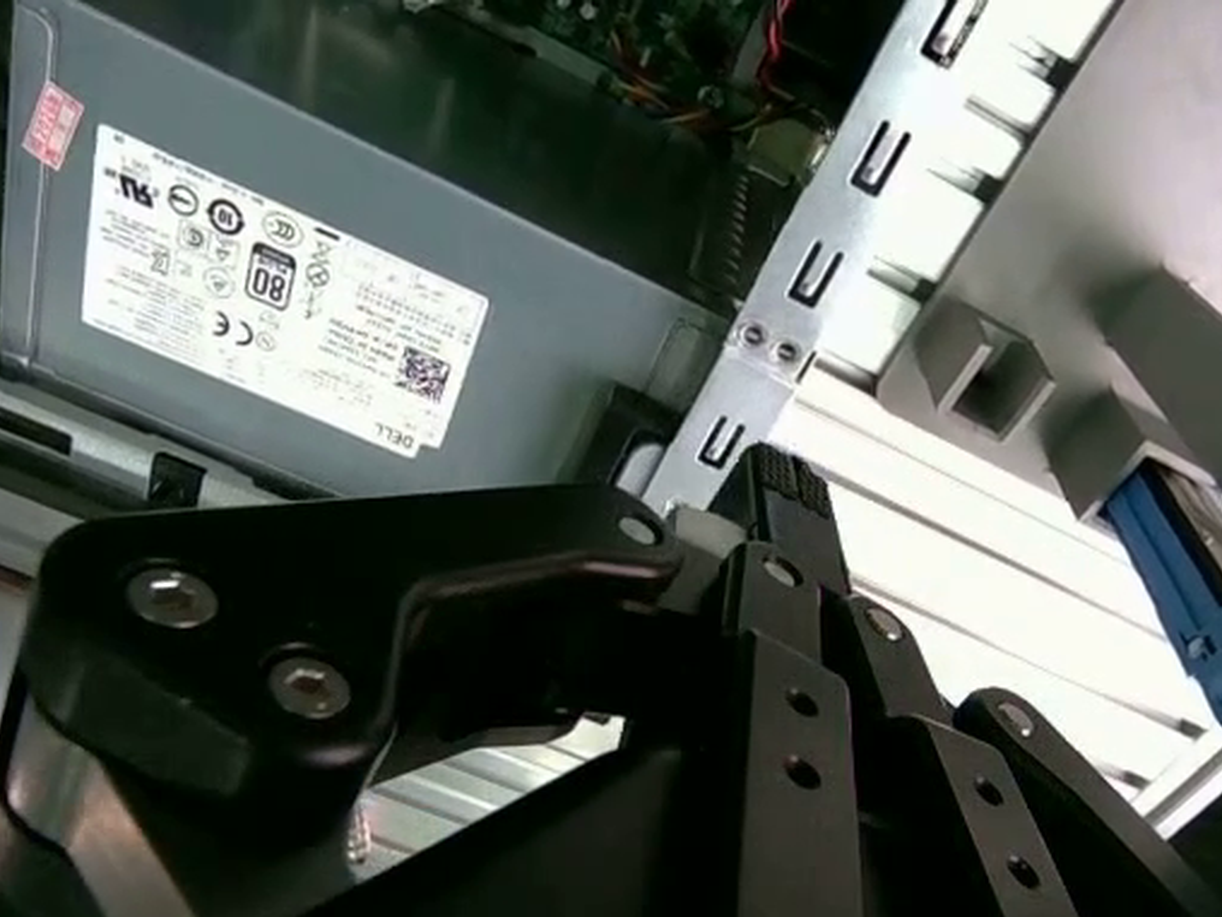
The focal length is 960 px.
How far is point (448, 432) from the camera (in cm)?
20.8
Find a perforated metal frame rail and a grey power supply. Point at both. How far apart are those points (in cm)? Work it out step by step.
Perforated metal frame rail: pixel (802, 265), depth ≈ 16.9 cm
Grey power supply: pixel (337, 265), depth ≈ 18.9 cm
Gap in the image plane ≈ 9.1 cm
Depth gap = 18.9 − 16.9 = 2.0 cm
Straight-line distance = √(gap in the image plane² + depth gap²) = √(9.1² + 2.0²) = 9.3 cm
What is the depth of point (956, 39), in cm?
14.7
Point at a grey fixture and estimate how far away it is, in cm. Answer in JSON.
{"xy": [1203, 362], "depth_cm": 28.2}
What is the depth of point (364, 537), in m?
0.090
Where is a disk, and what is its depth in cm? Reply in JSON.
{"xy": [1203, 614], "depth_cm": 27.4}
